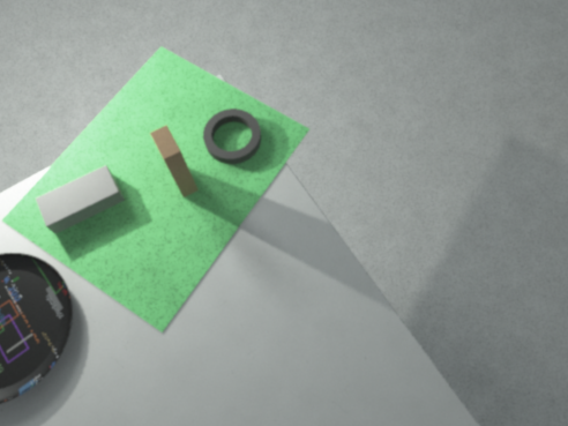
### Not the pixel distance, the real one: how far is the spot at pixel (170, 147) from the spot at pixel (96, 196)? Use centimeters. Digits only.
19.5

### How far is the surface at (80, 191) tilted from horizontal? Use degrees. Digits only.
0

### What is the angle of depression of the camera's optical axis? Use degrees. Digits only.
69

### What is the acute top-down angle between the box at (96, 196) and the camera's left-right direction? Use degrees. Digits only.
28

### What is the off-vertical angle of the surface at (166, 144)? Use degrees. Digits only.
90

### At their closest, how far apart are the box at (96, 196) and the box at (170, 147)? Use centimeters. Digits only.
9.3

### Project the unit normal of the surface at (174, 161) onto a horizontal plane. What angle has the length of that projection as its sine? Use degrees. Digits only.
89

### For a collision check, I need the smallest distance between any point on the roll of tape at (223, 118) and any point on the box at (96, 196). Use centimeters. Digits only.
17.3

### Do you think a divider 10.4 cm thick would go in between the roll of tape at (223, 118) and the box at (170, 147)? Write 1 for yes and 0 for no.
0

